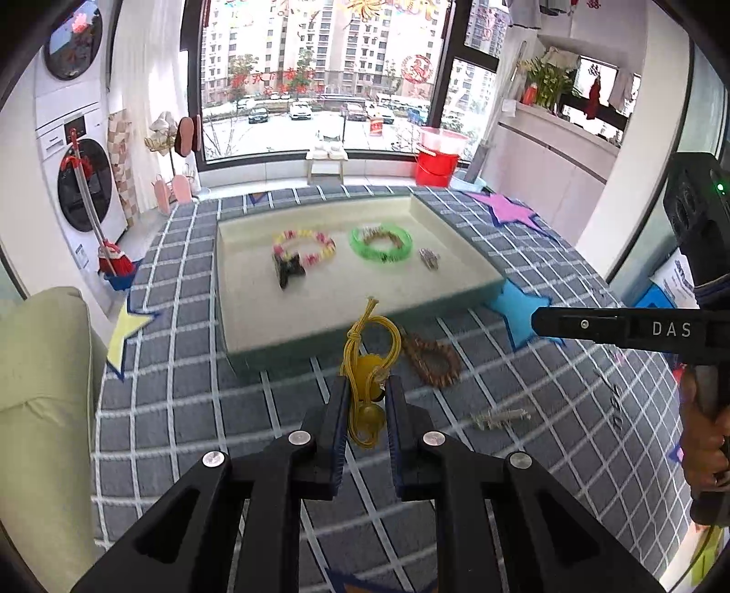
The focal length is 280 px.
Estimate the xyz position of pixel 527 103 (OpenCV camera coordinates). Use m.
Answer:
(1.189, -1.561, 1.415)

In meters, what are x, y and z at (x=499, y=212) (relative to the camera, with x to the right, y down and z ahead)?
(0.264, -0.200, 0.498)

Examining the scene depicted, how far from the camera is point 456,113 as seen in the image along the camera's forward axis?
1749 millimetres

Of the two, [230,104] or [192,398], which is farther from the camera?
[230,104]

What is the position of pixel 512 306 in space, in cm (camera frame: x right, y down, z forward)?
(17.2, -0.6, 30.6)

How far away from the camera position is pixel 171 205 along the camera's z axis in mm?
1346

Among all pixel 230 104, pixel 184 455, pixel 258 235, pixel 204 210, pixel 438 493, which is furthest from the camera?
pixel 230 104

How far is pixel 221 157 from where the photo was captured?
5.299 feet

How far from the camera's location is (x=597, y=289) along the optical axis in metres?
0.374

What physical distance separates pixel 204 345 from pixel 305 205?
8.70 inches

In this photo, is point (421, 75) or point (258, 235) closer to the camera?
point (258, 235)

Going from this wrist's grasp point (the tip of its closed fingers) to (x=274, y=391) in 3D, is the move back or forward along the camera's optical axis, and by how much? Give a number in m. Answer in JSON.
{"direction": "forward", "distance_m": 0.073}

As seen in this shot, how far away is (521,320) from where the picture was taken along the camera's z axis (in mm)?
293

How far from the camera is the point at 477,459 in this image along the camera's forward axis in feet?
0.236

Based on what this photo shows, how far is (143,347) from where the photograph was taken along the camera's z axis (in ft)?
0.677

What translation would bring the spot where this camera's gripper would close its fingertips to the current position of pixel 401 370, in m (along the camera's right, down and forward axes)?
(0.028, 0.014, 0.100)

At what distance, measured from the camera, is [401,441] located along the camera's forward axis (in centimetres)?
7.9

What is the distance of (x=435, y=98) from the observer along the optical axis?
5.337 feet

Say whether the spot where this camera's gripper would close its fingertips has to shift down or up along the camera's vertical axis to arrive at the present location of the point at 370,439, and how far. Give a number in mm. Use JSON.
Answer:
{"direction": "down", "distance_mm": 24}

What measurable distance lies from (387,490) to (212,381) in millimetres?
158

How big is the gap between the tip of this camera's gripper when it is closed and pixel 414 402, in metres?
0.096

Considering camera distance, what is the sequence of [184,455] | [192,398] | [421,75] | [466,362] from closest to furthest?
[184,455]
[192,398]
[466,362]
[421,75]

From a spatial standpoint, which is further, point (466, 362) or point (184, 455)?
point (466, 362)

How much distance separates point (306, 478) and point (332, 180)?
6.577 feet

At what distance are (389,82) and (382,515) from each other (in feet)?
7.410

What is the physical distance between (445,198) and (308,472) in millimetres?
528

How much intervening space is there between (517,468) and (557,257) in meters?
0.488
